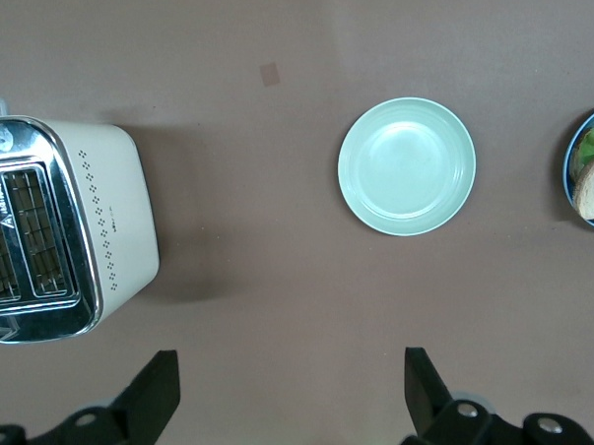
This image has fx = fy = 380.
**Is the pale mint-green plate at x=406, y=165 less than 30 cm from the gripper's fingertips? Answer in JSON.**
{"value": false}

**Is the toaster less than 50 cm from the gripper's fingertips? Answer in JSON.**
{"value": true}

